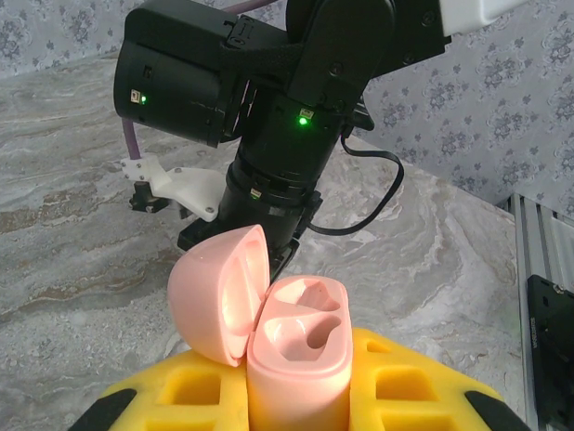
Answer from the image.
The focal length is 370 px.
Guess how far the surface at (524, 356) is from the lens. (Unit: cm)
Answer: 37.5 cm
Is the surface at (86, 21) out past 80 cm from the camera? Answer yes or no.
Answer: no
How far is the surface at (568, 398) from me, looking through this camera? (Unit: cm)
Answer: 34.3 cm
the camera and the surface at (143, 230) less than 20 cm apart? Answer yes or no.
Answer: no
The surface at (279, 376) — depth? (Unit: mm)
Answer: 60 mm
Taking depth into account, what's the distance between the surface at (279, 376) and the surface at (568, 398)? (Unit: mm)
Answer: 421 mm
